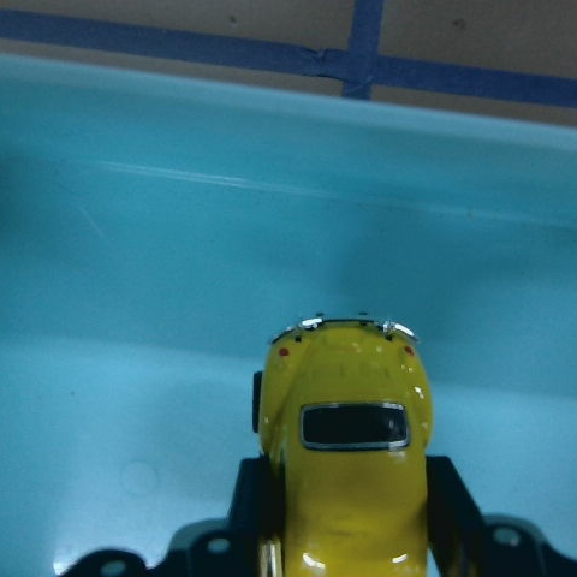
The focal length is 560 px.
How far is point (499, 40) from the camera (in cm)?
19.6
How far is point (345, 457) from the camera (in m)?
0.13
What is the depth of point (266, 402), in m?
0.15
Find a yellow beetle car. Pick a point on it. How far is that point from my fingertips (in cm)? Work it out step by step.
Where the fingertips would meet: at (344, 489), depth ~ 16.0 cm
Yellow beetle car: at (349, 445), depth ~ 13.4 cm
Ahead = object depth - fingertip depth = 13.4 - 16.0 = -2.6 cm
Right of the fingertips ~ -0.1 cm
Down from the fingertips ~ -2.0 cm
Total distance = sqrt(ahead**2 + right**2 + down**2) = sqrt((-2.6)**2 + (-0.1)**2 + (-2.0)**2) = 3.3 cm
